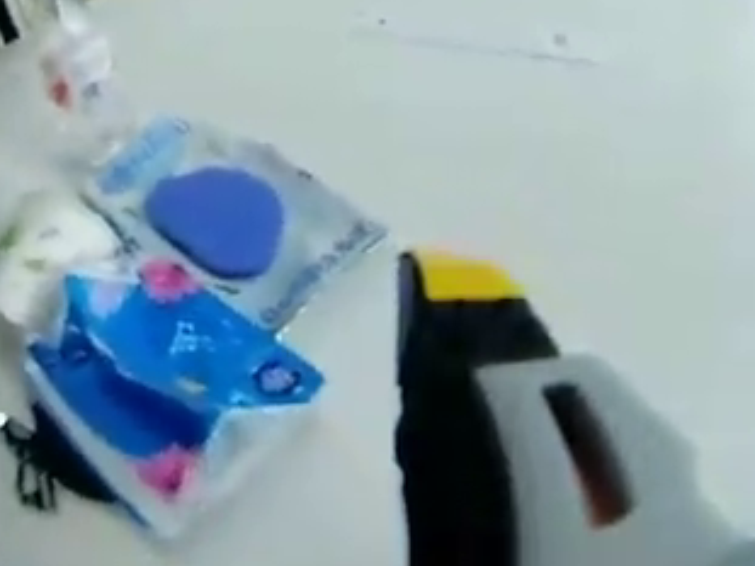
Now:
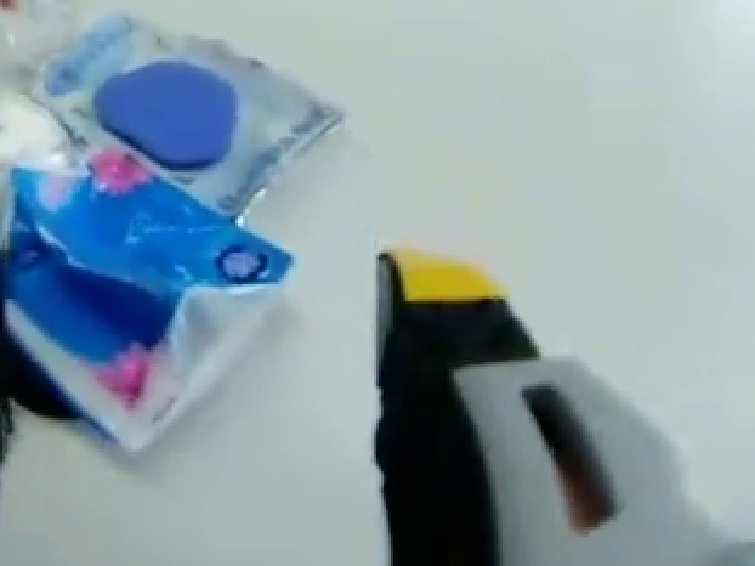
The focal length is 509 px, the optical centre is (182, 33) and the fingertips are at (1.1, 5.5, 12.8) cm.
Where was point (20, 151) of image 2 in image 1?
[75, 258]
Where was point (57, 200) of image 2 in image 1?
[107, 306]
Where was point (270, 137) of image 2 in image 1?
[314, 252]
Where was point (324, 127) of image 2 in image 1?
[366, 244]
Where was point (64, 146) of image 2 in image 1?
[116, 253]
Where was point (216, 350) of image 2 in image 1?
[251, 456]
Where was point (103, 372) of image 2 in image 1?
[143, 467]
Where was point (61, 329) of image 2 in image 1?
[105, 425]
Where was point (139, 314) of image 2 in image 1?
[179, 420]
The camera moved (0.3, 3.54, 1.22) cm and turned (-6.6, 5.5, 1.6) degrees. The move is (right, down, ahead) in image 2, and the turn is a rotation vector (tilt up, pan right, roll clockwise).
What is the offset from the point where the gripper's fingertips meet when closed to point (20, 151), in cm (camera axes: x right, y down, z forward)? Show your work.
Same point in image 1: (75, 258)
Lens distortion: too large to triangulate
Depth by eye ~ 26.4 cm
Right of the camera ~ -8.9 cm
Down from the camera ~ 6.5 cm
From the fingertips = (right, down, depth) - fingertips = (-8.9, 6.5, 26.4) - (1.1, 5.5, 12.8) = (-10.0, 1.0, 13.6) cm
Between the fingers? no
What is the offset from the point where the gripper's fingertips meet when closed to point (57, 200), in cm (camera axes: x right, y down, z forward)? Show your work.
Same point in image 1: (107, 306)
Lens distortion: too large to triangulate
Depth by eye ~ 23.1 cm
Right of the camera ~ -6.1 cm
Down from the camera ~ 8.0 cm
From the fingertips = (right, down, depth) - fingertips = (-6.1, 8.0, 23.1) - (1.1, 5.5, 12.8) = (-7.2, 2.5, 10.3) cm
Between the fingers? no
